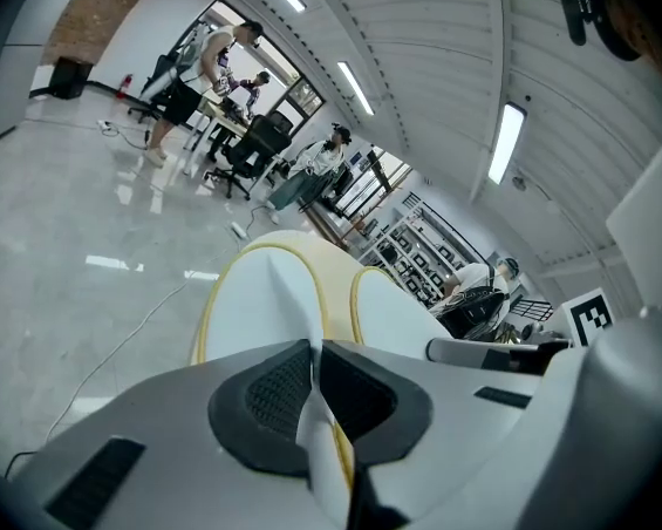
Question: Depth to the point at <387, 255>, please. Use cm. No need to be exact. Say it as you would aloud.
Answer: three hundred fifty-nine centimetres

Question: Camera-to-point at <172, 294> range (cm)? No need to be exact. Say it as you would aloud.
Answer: seventy-four centimetres

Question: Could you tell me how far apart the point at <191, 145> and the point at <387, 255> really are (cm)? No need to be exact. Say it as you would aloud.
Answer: four hundred six centimetres

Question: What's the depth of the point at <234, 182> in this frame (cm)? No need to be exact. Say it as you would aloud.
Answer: two hundred nine centimetres

